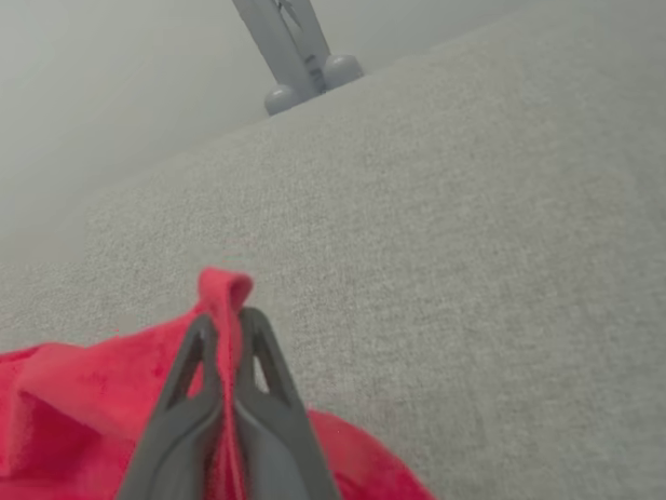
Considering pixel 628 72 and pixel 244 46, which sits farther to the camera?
pixel 244 46

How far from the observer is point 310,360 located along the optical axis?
0.20 metres

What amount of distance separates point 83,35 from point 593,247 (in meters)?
0.57

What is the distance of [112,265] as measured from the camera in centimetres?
29.0

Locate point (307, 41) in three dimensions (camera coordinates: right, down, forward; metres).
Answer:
(-0.031, -0.228, 0.601)

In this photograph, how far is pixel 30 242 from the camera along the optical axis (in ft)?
1.22

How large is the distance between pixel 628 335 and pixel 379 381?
0.07 metres

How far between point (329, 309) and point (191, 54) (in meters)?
0.48

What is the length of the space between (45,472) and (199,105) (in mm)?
543

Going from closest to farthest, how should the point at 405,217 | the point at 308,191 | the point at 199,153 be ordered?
the point at 405,217, the point at 308,191, the point at 199,153

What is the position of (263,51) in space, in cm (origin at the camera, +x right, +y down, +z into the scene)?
(-7.8, -22.0, 59.7)

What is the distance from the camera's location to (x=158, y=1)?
54.7cm

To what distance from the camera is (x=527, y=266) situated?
192 mm

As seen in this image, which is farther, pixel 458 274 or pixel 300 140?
pixel 300 140

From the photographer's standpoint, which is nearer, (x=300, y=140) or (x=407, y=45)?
(x=300, y=140)

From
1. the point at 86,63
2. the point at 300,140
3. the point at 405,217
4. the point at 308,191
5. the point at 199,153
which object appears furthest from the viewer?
the point at 86,63

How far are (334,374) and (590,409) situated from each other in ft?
0.25

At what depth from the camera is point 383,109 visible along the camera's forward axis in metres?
0.29

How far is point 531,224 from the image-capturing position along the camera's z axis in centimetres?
20.3

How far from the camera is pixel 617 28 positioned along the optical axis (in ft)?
0.85

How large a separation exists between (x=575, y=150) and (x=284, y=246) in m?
0.12

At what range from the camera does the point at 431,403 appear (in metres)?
0.17

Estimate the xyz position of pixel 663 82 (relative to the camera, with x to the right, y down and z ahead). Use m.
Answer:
(0.120, -0.062, 0.226)
